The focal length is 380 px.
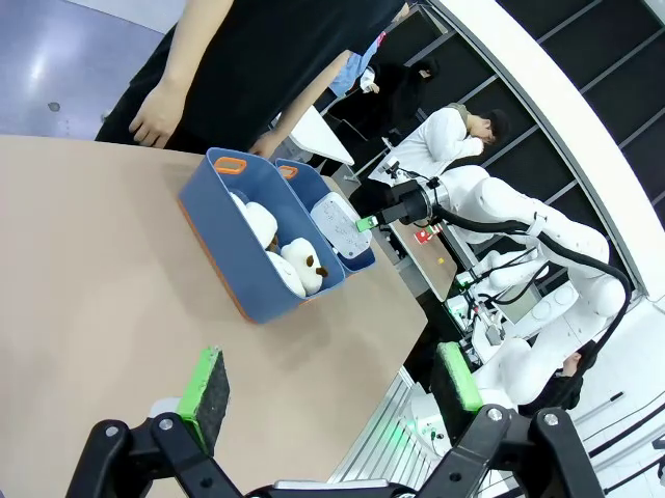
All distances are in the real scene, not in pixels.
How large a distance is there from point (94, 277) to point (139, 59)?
275.0cm

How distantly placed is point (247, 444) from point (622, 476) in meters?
2.89

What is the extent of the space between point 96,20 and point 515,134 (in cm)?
443.2

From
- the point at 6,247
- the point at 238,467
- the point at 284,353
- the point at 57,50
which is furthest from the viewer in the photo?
the point at 57,50

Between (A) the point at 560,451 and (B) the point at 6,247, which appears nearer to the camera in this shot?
(A) the point at 560,451

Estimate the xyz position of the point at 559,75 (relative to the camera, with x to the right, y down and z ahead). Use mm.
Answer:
(2619, -2070, 3436)

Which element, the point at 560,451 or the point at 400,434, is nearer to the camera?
the point at 560,451

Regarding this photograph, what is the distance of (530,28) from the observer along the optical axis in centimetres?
347.6

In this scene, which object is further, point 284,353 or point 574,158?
point 574,158

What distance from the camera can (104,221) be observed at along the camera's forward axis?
0.42 meters

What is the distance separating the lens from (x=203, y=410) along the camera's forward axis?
0.11 meters

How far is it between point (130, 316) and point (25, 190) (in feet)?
0.66

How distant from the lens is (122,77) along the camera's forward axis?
80.42 inches

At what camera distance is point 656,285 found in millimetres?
3119

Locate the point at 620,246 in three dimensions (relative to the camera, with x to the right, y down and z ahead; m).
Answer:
(3.278, -0.093, 3.393)

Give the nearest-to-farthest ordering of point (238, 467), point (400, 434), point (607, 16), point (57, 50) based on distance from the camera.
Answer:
point (238, 467)
point (400, 434)
point (57, 50)
point (607, 16)

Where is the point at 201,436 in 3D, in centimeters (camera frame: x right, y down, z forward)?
(-4.0, 5.5, 10.1)

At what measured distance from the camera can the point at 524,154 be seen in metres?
3.94

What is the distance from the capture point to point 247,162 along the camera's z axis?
2.169 ft

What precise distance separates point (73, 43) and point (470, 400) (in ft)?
9.24

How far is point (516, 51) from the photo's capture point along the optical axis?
363.4 centimetres

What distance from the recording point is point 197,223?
545 millimetres

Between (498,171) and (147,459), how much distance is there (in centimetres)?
466.4
